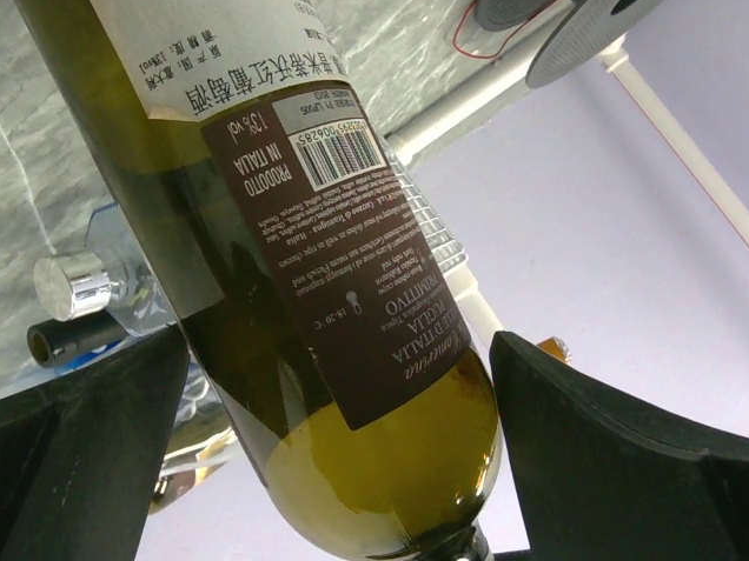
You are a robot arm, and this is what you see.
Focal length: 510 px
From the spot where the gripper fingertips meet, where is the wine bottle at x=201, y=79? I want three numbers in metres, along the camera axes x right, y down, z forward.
(-0.026, -0.060, -0.043)
